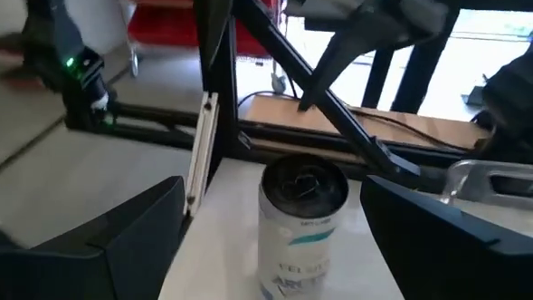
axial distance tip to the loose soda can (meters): 0.048
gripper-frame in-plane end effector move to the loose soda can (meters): 0.020 right / 0.043 down
